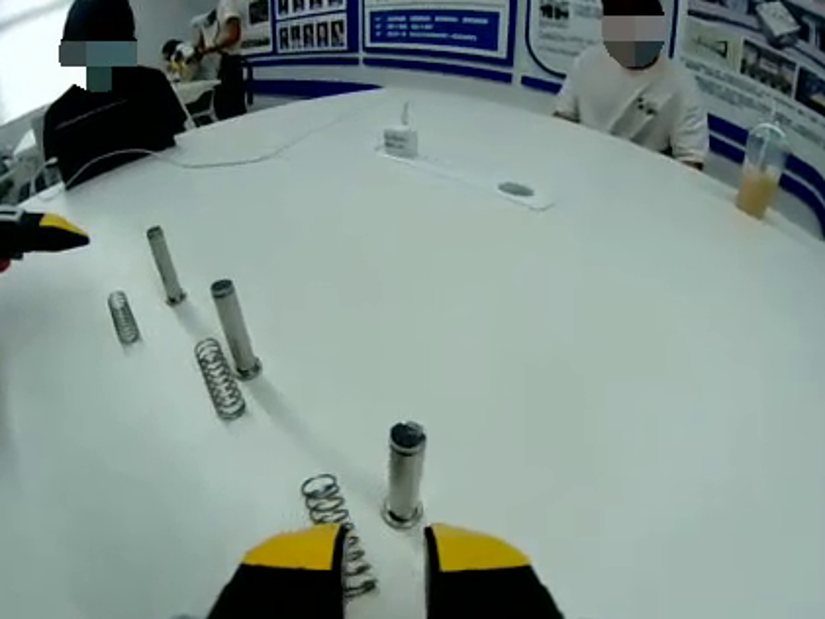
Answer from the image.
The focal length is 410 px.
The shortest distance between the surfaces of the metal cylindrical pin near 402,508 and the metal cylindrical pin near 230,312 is 0.103 metres.
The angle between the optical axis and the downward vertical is 52 deg.
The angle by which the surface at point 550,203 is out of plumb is 90 deg.
